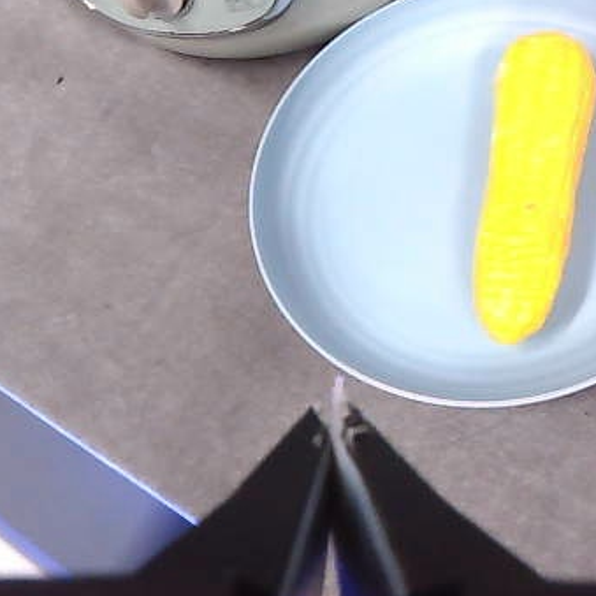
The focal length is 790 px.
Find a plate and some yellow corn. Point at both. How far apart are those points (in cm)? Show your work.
Plate: pixel (373, 152), depth ≈ 36.6 cm
Yellow corn: pixel (544, 76), depth ≈ 31.5 cm
Difference in the image plane ≈ 6.9 cm
Depth difference = 36.6 − 31.5 = 5.1 cm
Total distance = √(difference in the image plane² + depth difference²) = √(6.9² + 5.1²) = 8.6 cm
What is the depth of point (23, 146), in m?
0.432
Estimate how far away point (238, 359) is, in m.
0.347
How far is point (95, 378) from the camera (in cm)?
36.3
